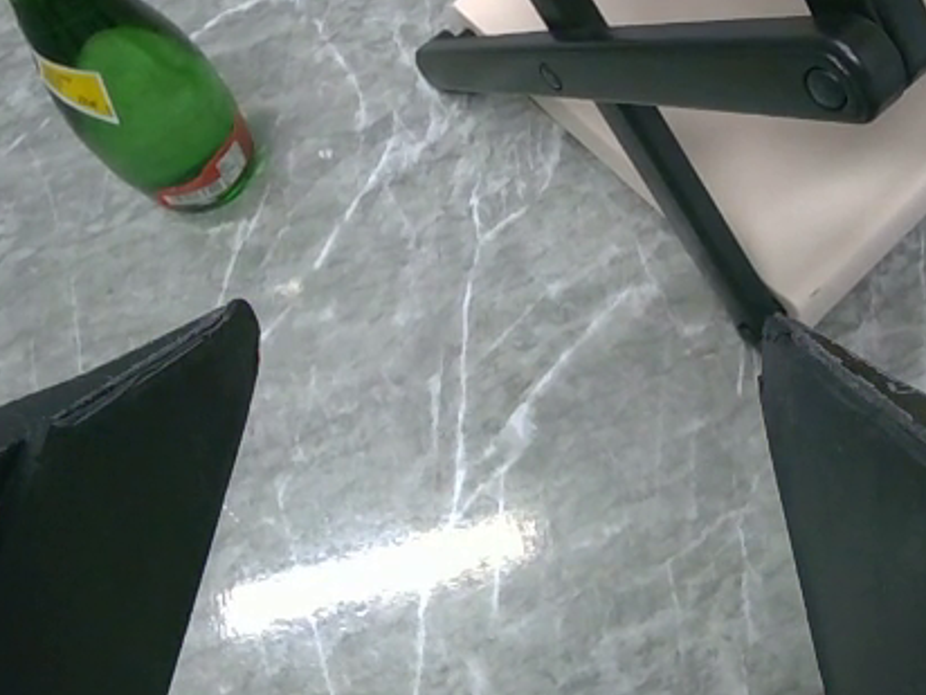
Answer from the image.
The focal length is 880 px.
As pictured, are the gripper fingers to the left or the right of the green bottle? right
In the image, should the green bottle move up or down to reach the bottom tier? down
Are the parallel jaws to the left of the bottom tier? yes
